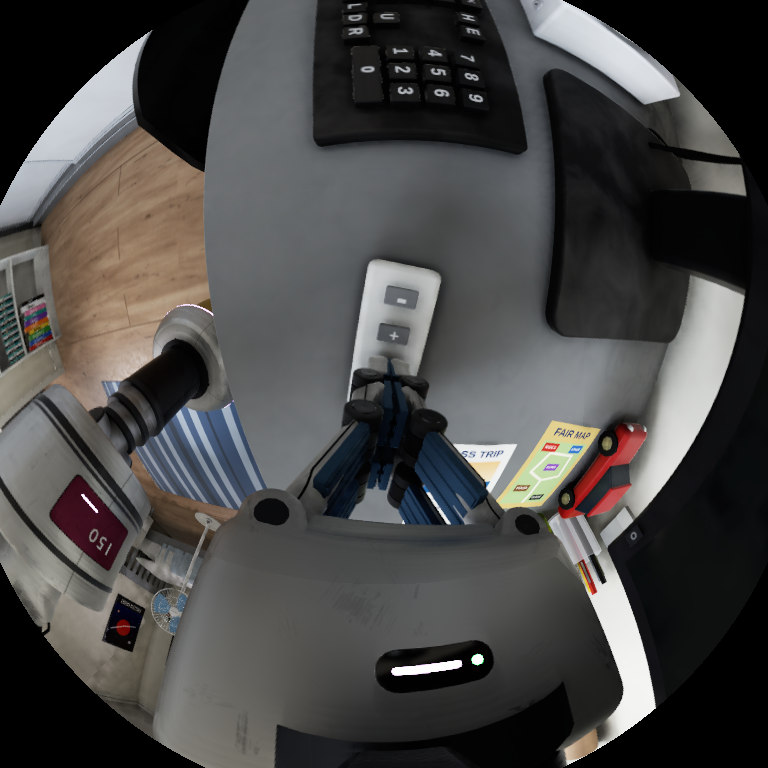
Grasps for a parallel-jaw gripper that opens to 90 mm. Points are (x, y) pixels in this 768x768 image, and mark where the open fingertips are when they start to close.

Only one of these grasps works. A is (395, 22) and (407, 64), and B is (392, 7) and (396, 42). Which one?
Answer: B

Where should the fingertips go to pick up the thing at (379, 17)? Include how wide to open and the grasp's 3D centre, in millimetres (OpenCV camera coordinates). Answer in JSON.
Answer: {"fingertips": [[389, 44], [393, 7]], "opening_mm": 59, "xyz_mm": [5, -248, 40]}

